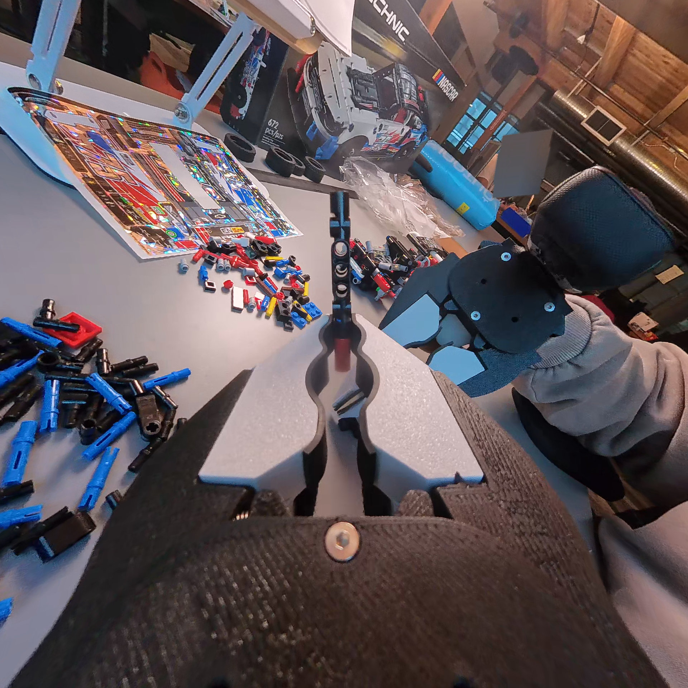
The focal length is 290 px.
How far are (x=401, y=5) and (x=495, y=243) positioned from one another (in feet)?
1.570

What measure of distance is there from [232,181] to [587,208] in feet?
1.135

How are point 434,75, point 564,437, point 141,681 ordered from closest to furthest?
point 141,681 → point 564,437 → point 434,75

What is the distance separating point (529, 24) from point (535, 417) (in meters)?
7.224

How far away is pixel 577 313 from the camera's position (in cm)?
24.8

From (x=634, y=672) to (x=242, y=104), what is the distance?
0.601 m

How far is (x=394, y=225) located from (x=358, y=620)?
56.8 cm

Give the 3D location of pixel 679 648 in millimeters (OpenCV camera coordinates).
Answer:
(223, 202, 192)

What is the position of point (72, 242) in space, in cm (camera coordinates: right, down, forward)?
(-17.2, -6.5, 18.3)

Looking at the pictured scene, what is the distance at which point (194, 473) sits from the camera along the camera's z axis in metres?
0.065

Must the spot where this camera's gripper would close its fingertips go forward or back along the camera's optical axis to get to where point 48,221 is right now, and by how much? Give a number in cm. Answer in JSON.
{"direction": "forward", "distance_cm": 3.0}

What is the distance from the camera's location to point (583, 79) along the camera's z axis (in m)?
4.741

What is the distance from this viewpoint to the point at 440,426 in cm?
7.6

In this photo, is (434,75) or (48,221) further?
(434,75)

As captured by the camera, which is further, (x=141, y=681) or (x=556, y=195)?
(x=556, y=195)

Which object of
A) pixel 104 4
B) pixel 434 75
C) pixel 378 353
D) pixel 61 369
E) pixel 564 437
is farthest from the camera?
pixel 104 4

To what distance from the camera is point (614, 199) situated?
3.90 inches

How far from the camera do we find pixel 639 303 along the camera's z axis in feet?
13.712

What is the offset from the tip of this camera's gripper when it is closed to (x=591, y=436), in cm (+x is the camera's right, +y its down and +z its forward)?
(29.7, 12.6, 19.3)

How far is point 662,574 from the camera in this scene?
233 mm

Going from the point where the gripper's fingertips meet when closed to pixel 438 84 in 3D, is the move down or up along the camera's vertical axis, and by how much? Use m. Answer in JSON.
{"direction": "up", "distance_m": 0.480}

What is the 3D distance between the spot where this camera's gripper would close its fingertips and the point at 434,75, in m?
0.632

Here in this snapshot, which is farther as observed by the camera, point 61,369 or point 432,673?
point 61,369

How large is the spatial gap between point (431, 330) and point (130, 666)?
183 millimetres

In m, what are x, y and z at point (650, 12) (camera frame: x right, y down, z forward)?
(2.709, -2.928, 2.551)

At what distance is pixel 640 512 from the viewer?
312mm

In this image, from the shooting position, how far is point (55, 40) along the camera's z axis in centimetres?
20.4
